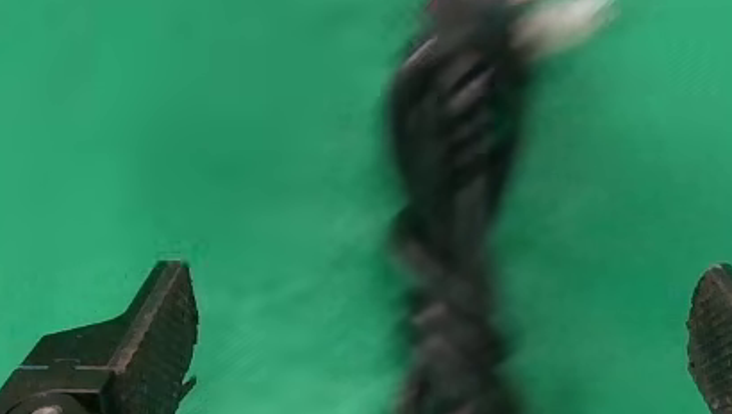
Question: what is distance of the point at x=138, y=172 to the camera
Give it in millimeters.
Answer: 217mm, roughly.

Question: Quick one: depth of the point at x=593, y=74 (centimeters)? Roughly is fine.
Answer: Maybe 21cm.

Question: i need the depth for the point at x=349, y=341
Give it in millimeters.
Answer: The depth is 212mm.

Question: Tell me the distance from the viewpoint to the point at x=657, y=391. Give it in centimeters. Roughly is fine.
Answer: Close to 20cm.

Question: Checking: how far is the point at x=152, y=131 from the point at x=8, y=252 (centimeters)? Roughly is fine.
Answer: Around 5cm.

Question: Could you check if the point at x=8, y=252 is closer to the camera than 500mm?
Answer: yep

